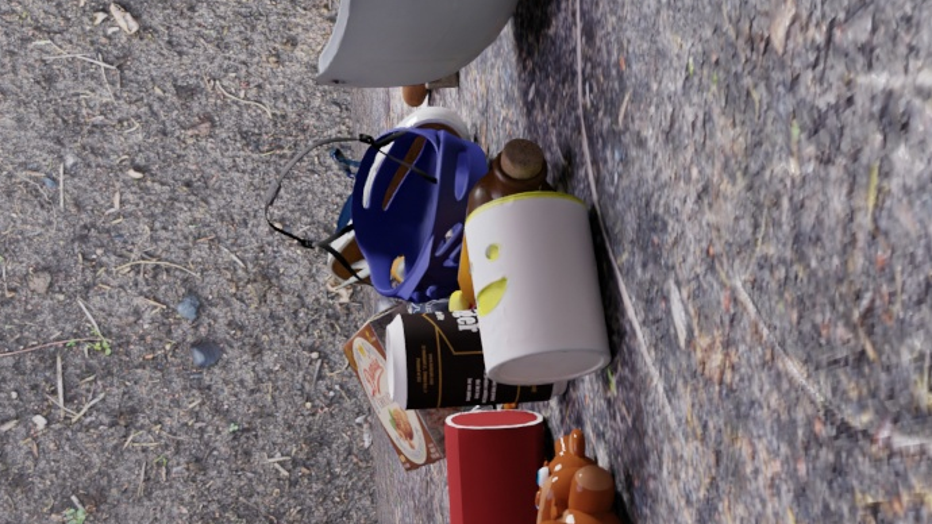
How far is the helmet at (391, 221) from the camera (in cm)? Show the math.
Edges: (265, 205), (469, 205)
Real size parallel to the image plane ≈ 19.0 cm
Apparent size = 469 - 265 = 204 px
Focal length ≈ 1240 px
Depth = focal length * real size / apparent size = 1240 * 19.0 / 204 = 115.5 cm
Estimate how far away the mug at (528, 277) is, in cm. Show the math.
Edges: (522, 192), (551, 383)
Real size parallel to the image plane ≈ 12.6 cm
Apparent size = sqrt((551 - 522)^2 + (383 - 192)^2) = 193 px
Depth = focal length * real size / apparent size = 1240 * 12.6 / 193 = 81.0 cm
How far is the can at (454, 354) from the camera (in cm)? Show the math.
Edges: (390, 391), (567, 381)
Real size parallel to the image plane ≈ 13.2 cm
Apparent size = sqrt((567 - 390)^2 + (391 - 381)^2) = 177 px
Depth = focal length * real size / apparent size = 1240 * 13.2 / 177 = 92.5 cm
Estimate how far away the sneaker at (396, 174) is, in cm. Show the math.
Edges: (419, 105), (419, 298)
Real size parallel to the image plane ≈ 21.7 cm
Apparent size = 298 - 105 = 193 px
Depth = focal length * real size / apparent size = 1240 * 21.7 / 193 = 139.4 cm
